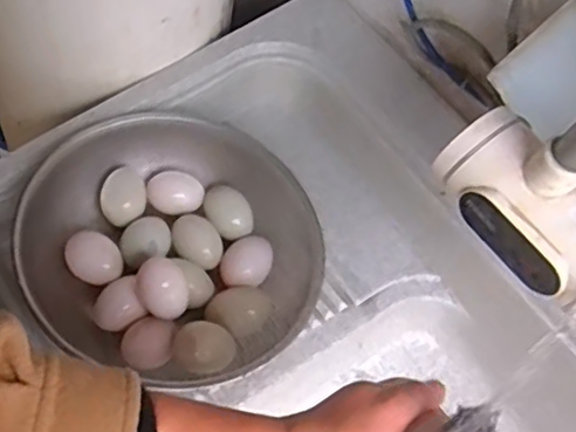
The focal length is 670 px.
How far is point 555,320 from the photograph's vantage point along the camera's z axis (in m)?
0.637

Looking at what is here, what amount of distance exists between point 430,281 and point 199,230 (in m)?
0.248

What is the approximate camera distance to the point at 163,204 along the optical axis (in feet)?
2.187

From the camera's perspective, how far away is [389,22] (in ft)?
2.375

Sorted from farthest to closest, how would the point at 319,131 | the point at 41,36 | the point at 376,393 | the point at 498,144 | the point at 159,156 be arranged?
1. the point at 319,131
2. the point at 159,156
3. the point at 41,36
4. the point at 498,144
5. the point at 376,393

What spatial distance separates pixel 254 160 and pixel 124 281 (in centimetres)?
18.6

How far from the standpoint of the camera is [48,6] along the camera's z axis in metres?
0.577

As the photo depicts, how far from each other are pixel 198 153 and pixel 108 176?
0.315ft

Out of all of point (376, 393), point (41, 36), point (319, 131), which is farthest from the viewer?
point (319, 131)

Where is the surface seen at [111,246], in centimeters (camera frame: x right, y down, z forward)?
(-16.6, 2.9, 61.8)

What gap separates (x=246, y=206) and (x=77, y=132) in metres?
0.182

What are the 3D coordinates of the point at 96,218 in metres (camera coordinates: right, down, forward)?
(-0.193, 0.002, 0.660)

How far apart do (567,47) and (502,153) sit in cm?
14.8

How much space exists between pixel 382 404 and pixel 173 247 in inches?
12.41

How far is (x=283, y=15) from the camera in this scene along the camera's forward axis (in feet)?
2.418

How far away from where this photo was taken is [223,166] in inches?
27.45

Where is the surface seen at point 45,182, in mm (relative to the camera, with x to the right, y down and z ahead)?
(-235, -33, 627)

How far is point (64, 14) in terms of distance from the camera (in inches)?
22.95

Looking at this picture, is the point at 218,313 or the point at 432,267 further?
the point at 432,267

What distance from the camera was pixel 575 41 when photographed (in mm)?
553

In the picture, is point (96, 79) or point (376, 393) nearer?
point (376, 393)

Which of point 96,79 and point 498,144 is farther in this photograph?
point 96,79

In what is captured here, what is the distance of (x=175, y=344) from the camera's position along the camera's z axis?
0.568 meters
